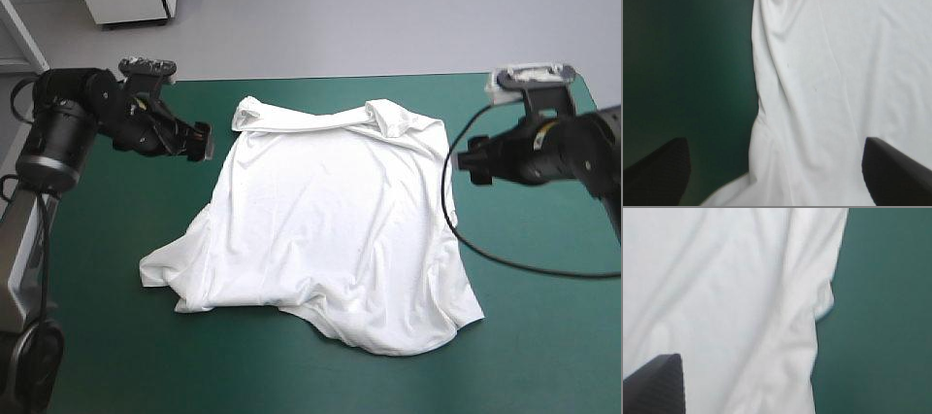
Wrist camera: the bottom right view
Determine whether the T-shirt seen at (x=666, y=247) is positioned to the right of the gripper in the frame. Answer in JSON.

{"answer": false}

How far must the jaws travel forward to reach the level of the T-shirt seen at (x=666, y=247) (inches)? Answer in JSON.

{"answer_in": 11.4}

